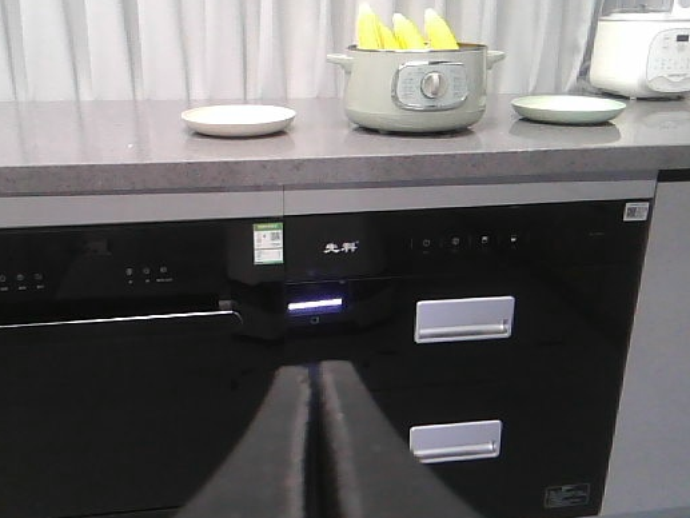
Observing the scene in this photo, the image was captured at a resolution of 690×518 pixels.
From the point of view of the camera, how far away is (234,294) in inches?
39.65

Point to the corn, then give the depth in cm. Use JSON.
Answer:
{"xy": [406, 30], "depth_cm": 119.3}

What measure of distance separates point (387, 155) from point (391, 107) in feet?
0.427

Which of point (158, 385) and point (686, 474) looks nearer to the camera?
point (158, 385)

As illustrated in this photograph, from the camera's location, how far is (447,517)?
0.237 ft

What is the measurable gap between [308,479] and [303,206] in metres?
0.891

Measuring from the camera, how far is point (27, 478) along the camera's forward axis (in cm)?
104.5

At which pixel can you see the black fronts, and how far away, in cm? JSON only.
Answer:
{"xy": [75, 393], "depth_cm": 100.6}

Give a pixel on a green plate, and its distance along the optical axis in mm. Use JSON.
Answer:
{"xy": [567, 110], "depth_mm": 1164}

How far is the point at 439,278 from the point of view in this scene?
1.062m

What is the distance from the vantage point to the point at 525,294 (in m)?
1.101

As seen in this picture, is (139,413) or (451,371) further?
(451,371)

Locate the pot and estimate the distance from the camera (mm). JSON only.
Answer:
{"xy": [419, 91], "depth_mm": 1032}

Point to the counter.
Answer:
(62, 144)

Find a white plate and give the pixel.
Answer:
(236, 119)

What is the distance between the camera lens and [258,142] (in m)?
1.039

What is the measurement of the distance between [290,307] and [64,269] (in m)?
0.338

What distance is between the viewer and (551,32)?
1585 mm

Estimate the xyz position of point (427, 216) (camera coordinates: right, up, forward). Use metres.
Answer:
(0.127, 0.064, 1.019)

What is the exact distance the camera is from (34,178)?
0.887 meters

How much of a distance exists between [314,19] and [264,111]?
0.398 meters

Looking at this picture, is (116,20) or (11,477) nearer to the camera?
(11,477)

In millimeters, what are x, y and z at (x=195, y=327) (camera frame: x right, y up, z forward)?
(-225, -104, 992)
